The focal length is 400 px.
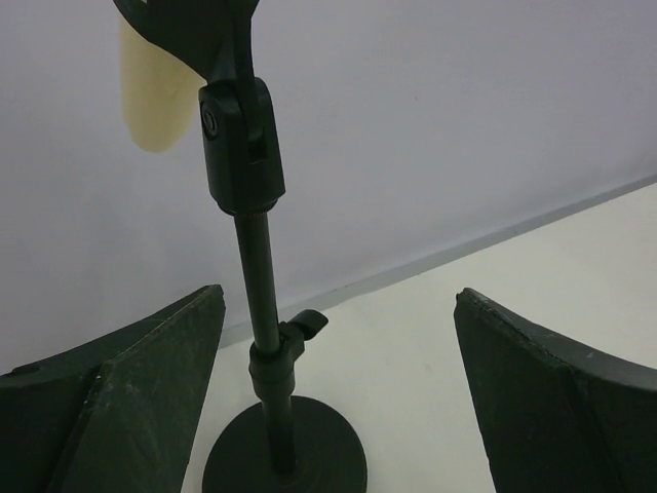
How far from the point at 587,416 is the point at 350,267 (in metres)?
0.38

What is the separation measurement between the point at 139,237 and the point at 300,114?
0.16 meters

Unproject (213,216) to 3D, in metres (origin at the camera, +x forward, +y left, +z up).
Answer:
(0.340, 0.102, 0.026)

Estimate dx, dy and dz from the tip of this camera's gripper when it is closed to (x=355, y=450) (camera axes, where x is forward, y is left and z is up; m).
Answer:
(0.142, -0.015, -0.129)

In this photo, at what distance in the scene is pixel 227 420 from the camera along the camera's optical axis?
12.67 inches

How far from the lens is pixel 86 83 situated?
0.814 ft

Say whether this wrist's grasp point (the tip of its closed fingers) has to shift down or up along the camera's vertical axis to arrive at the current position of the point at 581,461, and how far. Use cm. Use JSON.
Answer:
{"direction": "down", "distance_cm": 1.9}

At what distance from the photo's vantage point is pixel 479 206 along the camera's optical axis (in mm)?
498

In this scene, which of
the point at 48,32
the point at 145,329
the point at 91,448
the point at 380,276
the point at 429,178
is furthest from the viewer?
the point at 380,276

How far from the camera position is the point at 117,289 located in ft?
1.11

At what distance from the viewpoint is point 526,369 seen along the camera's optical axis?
9.2 cm

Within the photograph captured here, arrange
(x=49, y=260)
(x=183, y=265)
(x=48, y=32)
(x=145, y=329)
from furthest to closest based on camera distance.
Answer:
1. (x=183, y=265)
2. (x=49, y=260)
3. (x=48, y=32)
4. (x=145, y=329)

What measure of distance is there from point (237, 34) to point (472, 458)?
31.3cm

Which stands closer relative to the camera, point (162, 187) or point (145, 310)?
point (162, 187)

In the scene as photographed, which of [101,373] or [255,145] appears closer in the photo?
[101,373]

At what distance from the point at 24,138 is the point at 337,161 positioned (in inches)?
9.05

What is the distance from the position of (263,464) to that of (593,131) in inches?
21.50

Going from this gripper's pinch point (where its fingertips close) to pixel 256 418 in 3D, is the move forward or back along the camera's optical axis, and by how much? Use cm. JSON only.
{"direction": "forward", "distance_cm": 15.5}

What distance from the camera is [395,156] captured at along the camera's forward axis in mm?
393

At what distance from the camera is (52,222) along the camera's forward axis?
0.935 ft

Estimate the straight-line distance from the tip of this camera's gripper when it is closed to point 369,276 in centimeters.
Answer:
32.6

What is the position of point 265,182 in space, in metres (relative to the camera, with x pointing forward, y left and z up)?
(0.130, 0.022, 0.021)

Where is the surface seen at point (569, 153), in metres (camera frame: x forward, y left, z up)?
(0.519, -0.307, 0.122)

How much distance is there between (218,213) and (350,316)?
0.17 m

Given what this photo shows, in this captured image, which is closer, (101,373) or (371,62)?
(101,373)

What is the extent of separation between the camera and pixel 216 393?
0.34m

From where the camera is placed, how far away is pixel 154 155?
29.1cm
